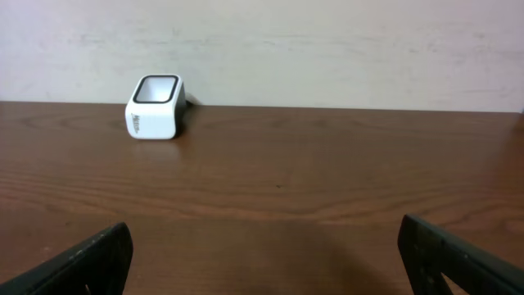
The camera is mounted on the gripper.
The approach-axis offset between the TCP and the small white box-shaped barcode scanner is three hundred seventy-five millimetres.
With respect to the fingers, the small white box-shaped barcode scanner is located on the left.
